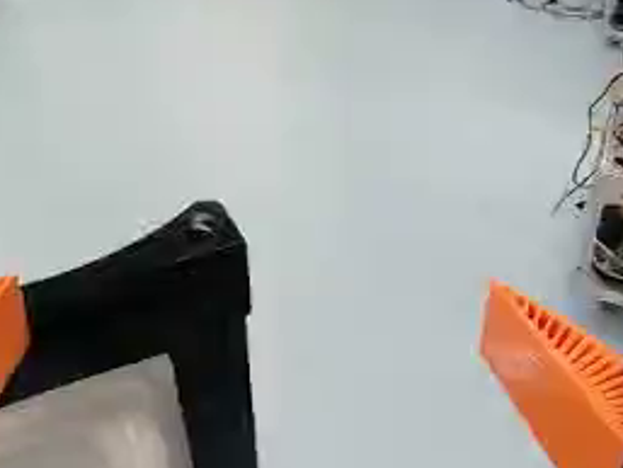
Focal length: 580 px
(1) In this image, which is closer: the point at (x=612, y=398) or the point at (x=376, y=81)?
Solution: The point at (x=612, y=398)
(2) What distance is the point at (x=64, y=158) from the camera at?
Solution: 1.89 m
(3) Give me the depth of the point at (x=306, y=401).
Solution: 1.13 m
